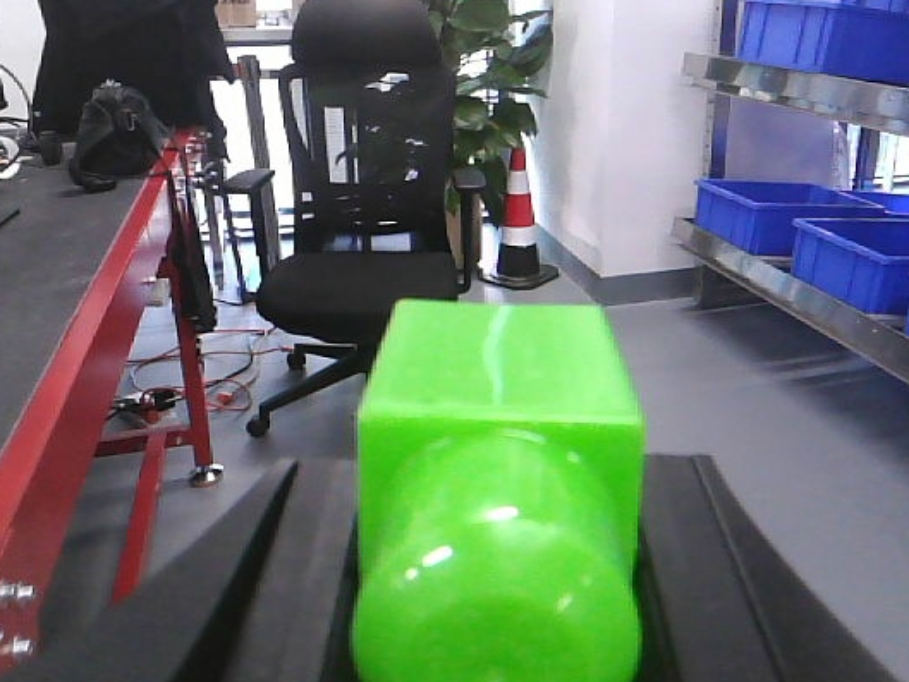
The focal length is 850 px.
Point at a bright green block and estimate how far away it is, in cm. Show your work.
Position in the image: (500, 421)
Edges: (359, 509), (637, 516)
Size in the image = sqrt((637 - 359)^2 + (516 - 509)^2) = 278 px
Actual size: about 2.9 cm
Distance from the camera = focal length * actual size / size in the image = 850 * 2.9 / 278 = 8.9 cm
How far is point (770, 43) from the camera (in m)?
2.18
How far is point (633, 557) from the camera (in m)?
0.09
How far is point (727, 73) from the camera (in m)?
2.39
